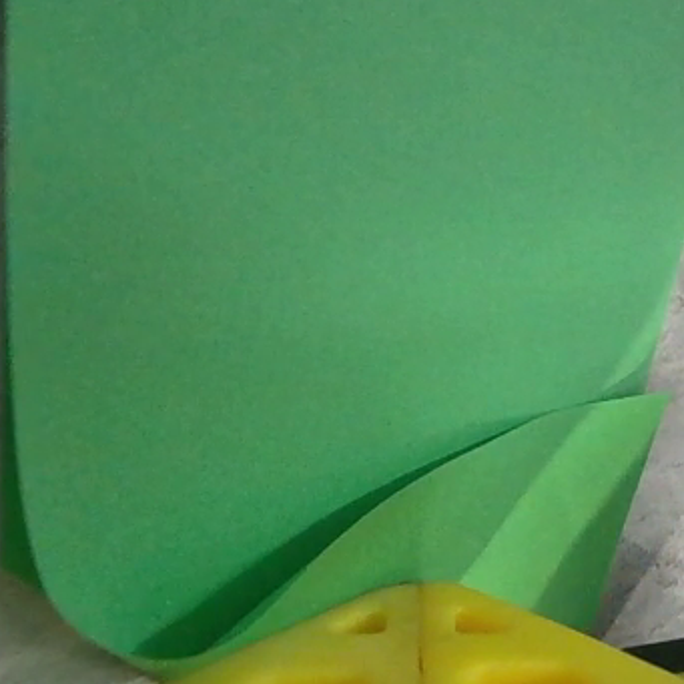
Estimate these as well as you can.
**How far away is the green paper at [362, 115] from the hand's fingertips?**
6.0 centimetres

